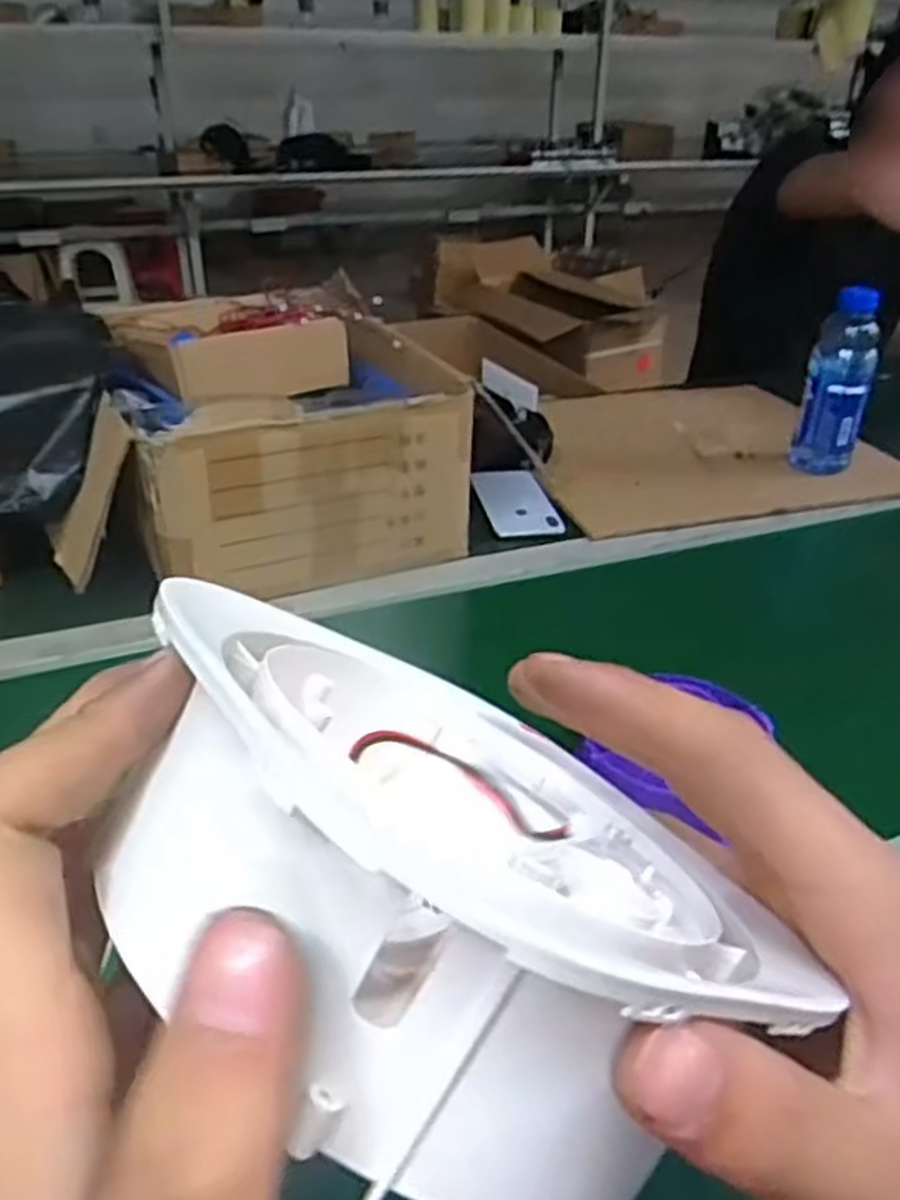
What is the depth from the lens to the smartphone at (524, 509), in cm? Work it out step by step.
Opposite edges: (472, 474), (564, 534)
Actual size across the view ≈ 12.2 cm
Apparent size = √((564 − 472)² + (534 − 474)²) = 110 px
Focal length ≈ 910 px
Distance from the camera = focal length × actual size ÷ apparent size = 910 × 12.2 ÷ 110 = 100.9 cm
